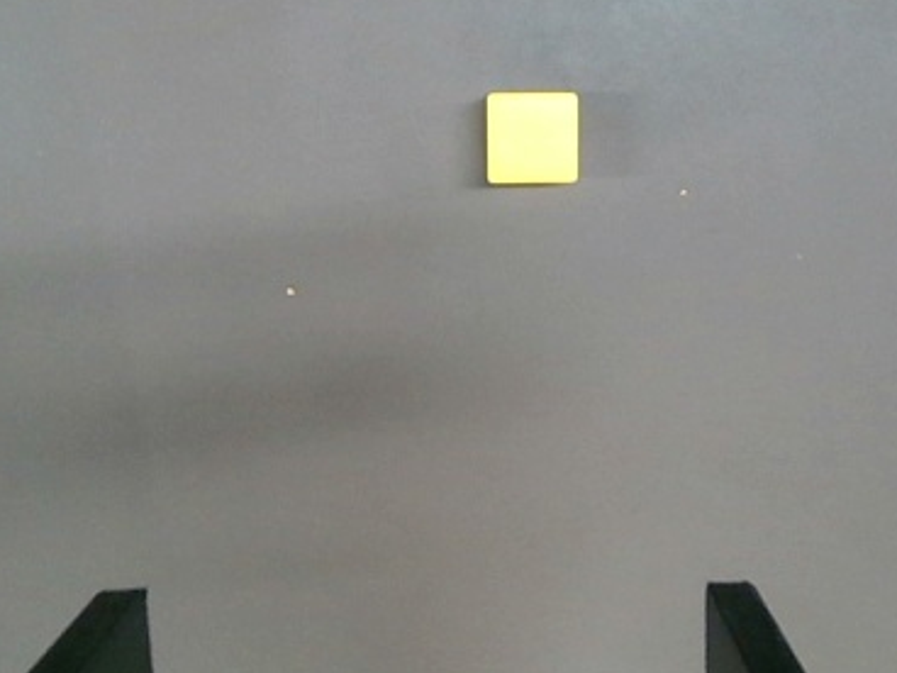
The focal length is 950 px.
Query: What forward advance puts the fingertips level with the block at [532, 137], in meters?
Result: 0.366 meters
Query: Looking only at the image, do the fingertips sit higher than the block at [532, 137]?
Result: no
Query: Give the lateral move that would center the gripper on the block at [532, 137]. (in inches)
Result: 1.5 inches to the right
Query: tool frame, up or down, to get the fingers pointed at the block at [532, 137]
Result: up
